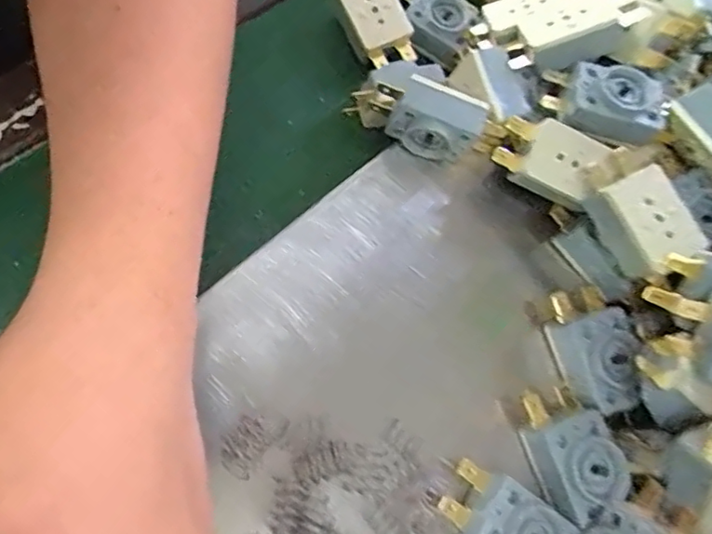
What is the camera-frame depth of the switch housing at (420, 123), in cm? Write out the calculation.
Edge pixels: (359, 90), (475, 142)
True span across the line of sight ≈ 5.5 cm
Span in pixels = √((475 − 359)² + (142 − 90)²) = 127 px
Focal length ≈ 600 px
Distance = focal length × true span / span in pixels = 600 × 5.5 / 127 = 26.0 cm
